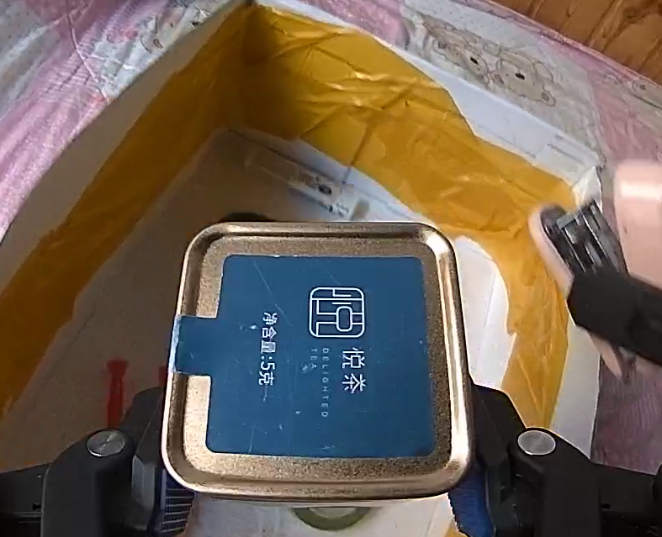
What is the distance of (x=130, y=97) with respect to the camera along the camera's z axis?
7.64 inches

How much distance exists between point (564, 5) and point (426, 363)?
22.85 inches

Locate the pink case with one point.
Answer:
(654, 228)

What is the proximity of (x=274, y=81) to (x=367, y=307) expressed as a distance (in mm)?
237

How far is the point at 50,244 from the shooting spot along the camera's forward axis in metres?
0.184

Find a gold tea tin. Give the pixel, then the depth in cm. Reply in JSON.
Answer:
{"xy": [317, 360], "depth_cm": 8.5}

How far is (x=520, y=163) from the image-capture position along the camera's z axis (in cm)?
27.9

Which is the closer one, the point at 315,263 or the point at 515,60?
the point at 315,263

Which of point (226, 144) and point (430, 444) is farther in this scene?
point (226, 144)

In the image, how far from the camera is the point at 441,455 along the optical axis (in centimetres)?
7.8

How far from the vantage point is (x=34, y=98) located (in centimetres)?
30.9

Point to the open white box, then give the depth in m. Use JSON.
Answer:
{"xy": [187, 60], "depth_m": 0.225}

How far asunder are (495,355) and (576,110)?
320mm

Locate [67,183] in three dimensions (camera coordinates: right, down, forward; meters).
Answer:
(-0.101, -0.031, 0.178)

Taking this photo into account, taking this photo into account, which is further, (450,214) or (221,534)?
(450,214)

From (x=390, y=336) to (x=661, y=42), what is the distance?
648 millimetres

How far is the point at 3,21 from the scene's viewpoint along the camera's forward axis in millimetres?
296

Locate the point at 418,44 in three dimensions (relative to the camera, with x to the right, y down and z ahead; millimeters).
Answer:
(85, -213, 457)

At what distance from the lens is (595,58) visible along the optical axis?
53.4cm

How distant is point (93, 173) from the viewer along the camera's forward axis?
19.3 centimetres
